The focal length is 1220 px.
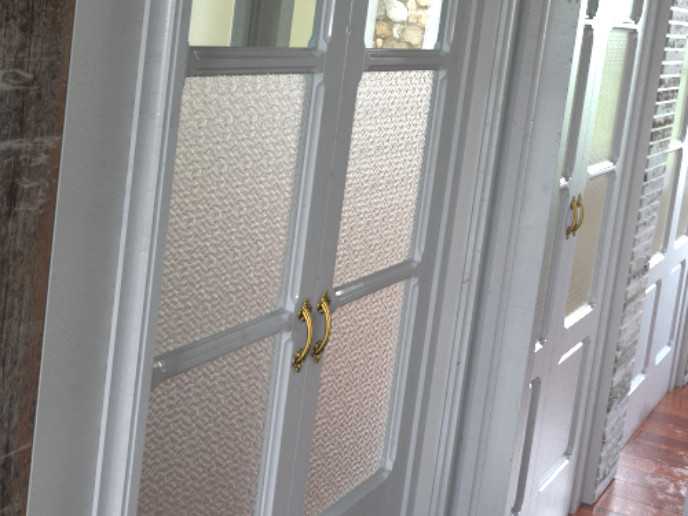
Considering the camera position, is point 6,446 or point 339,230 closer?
point 6,446

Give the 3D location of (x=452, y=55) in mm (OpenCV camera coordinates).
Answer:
(207, -389, 2317)

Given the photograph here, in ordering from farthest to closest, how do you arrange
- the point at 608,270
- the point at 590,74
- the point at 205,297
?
the point at 608,270, the point at 590,74, the point at 205,297

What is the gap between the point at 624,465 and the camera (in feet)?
14.9

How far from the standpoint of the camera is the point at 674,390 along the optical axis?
5524 mm

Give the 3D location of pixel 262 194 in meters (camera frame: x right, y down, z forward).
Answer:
(-0.12, -0.09, 1.81)

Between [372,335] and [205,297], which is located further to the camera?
[372,335]

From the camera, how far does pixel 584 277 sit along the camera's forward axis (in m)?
3.70

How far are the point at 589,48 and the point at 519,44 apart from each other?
29.6 inches

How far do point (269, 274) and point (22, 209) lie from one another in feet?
2.17

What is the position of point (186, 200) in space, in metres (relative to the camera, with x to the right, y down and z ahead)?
(-0.21, -0.08, 1.63)

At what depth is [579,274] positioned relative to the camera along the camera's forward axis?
12.0ft

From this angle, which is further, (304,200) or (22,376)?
(304,200)

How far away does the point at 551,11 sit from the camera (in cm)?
247

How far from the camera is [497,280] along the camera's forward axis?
8.52 ft

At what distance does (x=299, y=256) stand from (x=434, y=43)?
57cm

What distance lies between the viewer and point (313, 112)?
74.1 inches

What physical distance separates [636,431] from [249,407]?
3.33 meters

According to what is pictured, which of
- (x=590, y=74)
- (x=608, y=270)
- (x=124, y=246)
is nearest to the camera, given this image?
(x=124, y=246)

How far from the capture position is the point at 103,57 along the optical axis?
1312mm

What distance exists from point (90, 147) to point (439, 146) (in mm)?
1131

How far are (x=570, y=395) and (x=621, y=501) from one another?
2.09 ft

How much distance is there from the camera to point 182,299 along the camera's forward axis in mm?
1677
